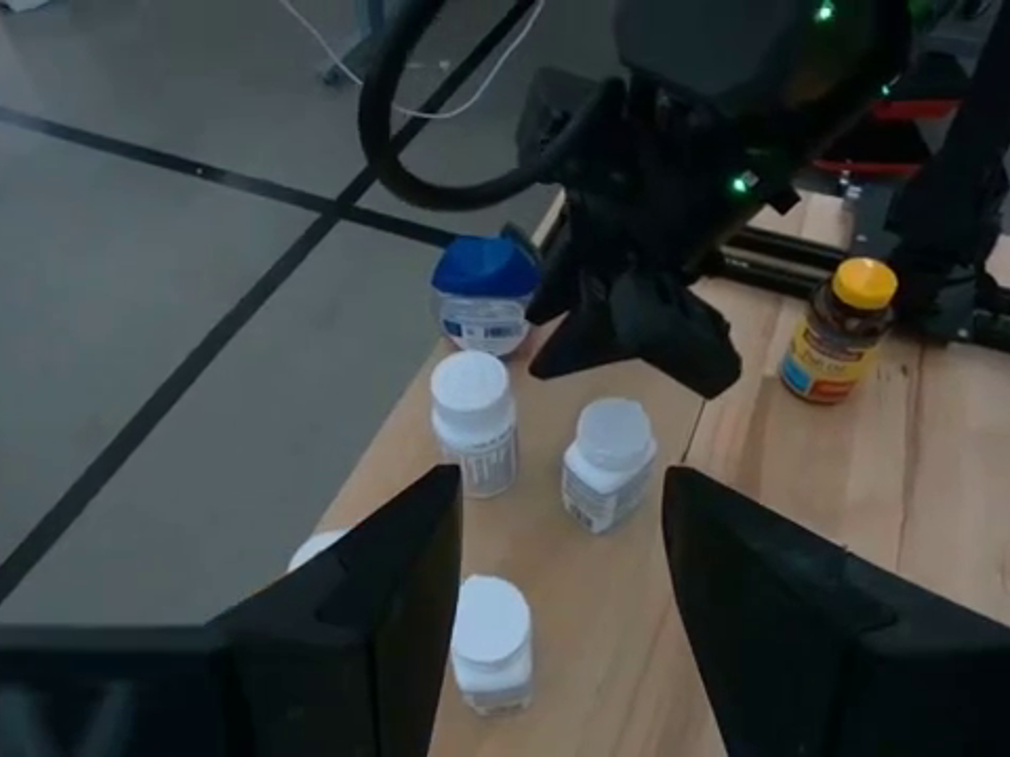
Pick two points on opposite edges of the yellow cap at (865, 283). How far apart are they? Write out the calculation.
Actual span ~ 5.1 cm
Edges: (833, 279), (897, 288)
Span in pixels = sqrt((897 - 833)**2 + (288 - 279)**2) = 65 px
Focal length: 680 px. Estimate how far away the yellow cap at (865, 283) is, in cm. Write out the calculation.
Distance = focal length * actual span / span in pixels = 680 * 5.1 / 65 = 53.4 cm
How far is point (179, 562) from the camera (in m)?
1.42
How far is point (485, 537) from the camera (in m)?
0.42
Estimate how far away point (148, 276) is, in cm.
197.5
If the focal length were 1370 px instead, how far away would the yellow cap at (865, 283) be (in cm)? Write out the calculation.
Distance = focal length * actual span / span in pixels = 1370 * 5.1 / 65 = 107.5 cm
